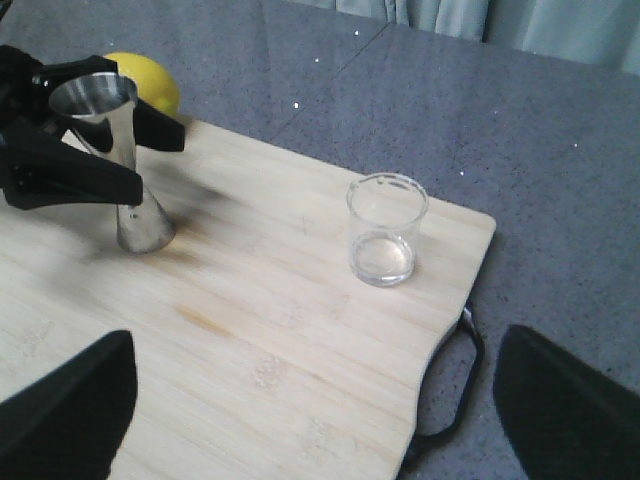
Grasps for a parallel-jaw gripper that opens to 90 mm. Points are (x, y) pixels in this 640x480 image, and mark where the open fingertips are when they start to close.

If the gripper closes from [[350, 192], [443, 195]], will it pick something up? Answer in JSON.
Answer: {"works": false, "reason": "slips"}

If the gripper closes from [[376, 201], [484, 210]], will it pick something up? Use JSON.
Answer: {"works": false, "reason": "finger_hits_object"}

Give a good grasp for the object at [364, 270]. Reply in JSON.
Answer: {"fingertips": [[328, 223], [439, 238]]}

